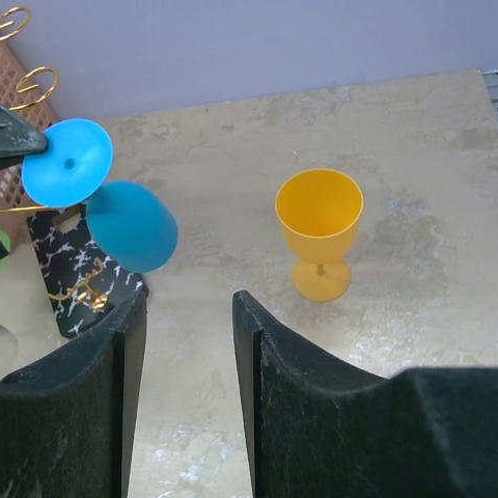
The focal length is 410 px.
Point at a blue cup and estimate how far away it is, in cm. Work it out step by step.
Location: (133, 227)
Edge pixels: (106, 251), (158, 199)
Size in pixels = sqrt((158 - 106)**2 + (251 - 199)**2) = 74 px
Physical size ~ 7.0 cm
Distance from the camera = focal length * physical size / size in pixels = 410 * 7.0 / 74 = 38.8 cm
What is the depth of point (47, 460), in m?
0.057
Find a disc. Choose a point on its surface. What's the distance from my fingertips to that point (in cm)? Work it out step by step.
Where the fingertips would meet: pixel (188, 297), depth ~ 15.0 cm
Disc: pixel (63, 175), depth ~ 30.6 cm
Forward = object depth - fingertip depth = 30.6 - 15.0 = 15.6 cm
Right of the fingertips ~ -9.5 cm
Down from the fingertips ~ -7.5 cm
Distance = sqrt(forward**2 + right**2 + down**2) = sqrt(15.6**2 + (-9.5)**2 + (-7.5)**2) = 19.7 cm
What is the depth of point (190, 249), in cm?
61.5
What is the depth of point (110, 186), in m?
0.367
